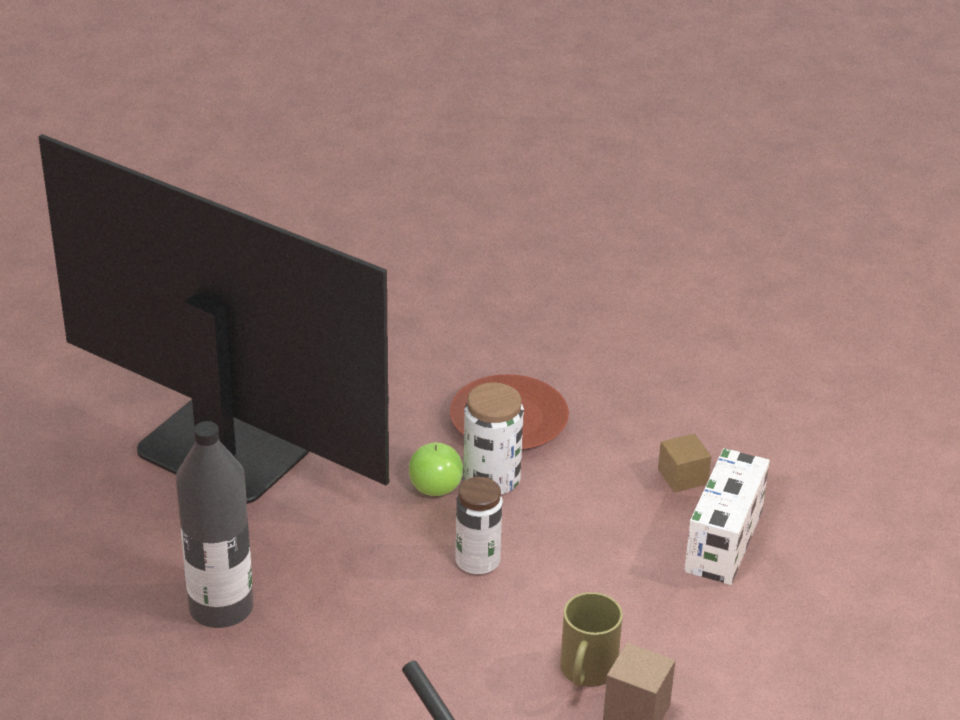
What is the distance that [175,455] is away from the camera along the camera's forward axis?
9.394ft

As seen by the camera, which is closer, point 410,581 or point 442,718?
point 442,718

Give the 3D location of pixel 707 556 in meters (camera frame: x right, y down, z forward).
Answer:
(0.313, 0.271, 2.671)

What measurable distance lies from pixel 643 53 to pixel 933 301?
933 mm

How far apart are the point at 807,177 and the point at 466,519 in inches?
47.85

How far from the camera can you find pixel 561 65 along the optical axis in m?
3.832

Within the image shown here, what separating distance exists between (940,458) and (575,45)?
1.354 metres

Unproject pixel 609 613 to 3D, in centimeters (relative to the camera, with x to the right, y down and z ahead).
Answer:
(16.9, 33.2, 253.8)

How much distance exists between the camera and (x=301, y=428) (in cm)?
275.5

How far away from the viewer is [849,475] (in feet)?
9.430

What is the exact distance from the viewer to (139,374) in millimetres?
2902

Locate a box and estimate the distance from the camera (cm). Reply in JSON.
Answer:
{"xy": [638, 685], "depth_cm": 242.0}

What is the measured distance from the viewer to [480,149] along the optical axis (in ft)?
11.735

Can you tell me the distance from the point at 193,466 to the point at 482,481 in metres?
0.413

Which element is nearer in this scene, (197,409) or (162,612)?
(162,612)

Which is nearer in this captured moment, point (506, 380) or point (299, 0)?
point (506, 380)

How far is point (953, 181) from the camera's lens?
3524 millimetres

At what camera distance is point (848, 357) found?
10.176ft

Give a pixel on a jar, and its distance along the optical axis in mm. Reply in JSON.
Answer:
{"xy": [493, 435], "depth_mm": 2745}
